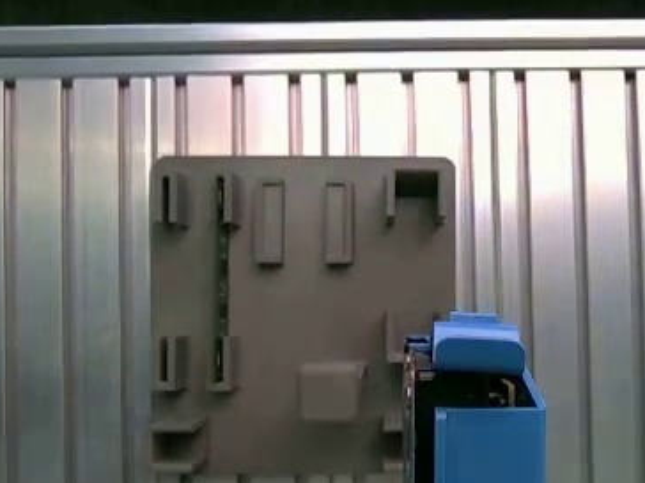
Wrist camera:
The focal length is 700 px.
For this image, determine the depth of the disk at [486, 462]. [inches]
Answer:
4.5
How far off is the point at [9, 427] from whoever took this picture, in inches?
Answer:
19.7
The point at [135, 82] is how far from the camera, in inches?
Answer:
20.4
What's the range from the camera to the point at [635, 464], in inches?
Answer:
17.9
